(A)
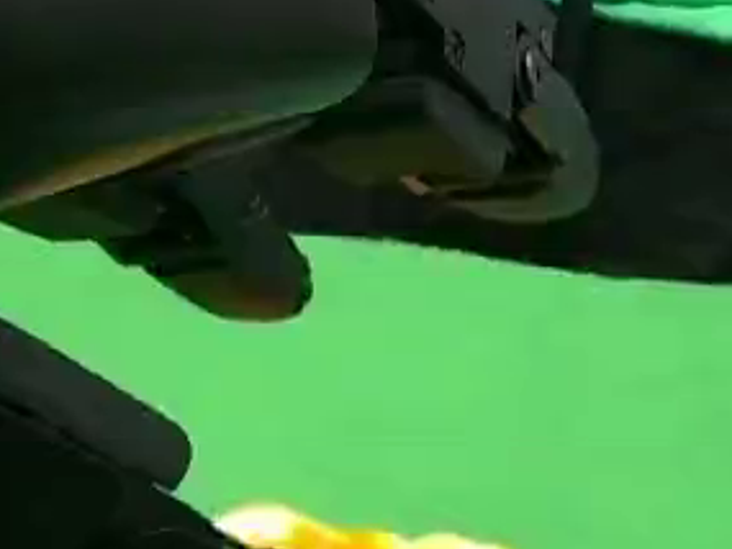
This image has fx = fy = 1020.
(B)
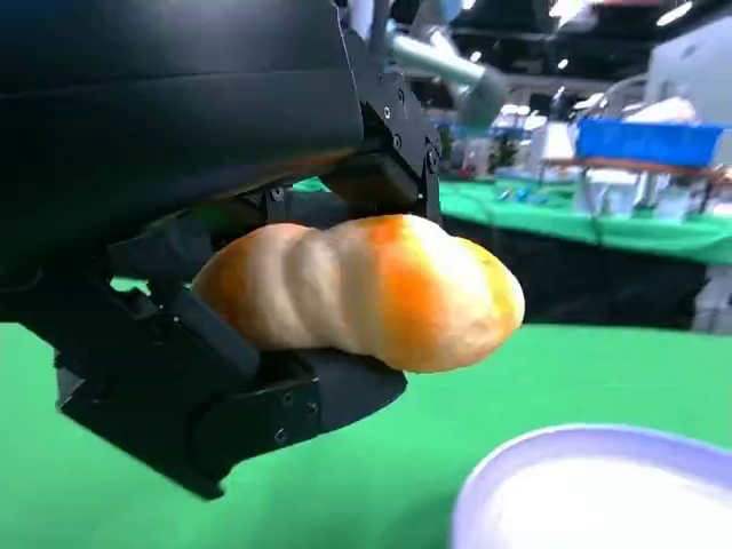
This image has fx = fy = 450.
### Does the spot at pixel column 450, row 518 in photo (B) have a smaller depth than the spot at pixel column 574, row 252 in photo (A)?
yep

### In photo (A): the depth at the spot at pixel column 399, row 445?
15.1 in

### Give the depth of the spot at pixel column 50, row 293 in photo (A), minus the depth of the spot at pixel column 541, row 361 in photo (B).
5.2 in

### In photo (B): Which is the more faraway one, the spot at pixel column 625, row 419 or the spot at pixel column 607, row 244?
the spot at pixel column 607, row 244

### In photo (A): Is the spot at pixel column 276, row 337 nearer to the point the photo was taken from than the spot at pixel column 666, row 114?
yep

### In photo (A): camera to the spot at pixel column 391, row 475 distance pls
14.3 in

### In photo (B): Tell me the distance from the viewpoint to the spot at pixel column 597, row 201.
30.4 in

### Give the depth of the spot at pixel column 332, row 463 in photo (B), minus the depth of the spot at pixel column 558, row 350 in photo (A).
-8.3 in

